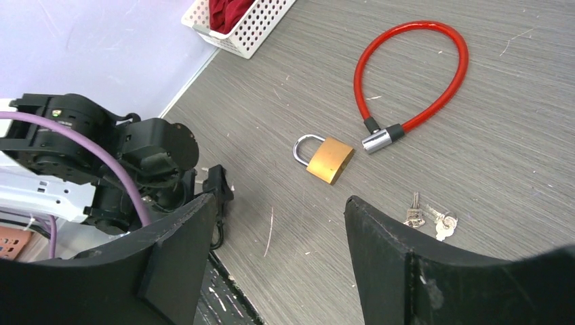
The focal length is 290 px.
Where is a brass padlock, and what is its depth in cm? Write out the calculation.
Pixel: (326, 165)
Edge pixels: (310, 173), (330, 137)
Span in the image = √((330 - 310)² + (173 - 137)²) = 41 px
Real span ≈ 6.6 cm
Depth = focal length × real span / span in the image = 290 × 6.6 / 41 = 46.7 cm
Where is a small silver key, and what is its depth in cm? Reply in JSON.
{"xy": [418, 219], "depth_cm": 38.0}
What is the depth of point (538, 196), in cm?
33.7
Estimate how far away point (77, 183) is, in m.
0.316
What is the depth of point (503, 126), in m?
0.381
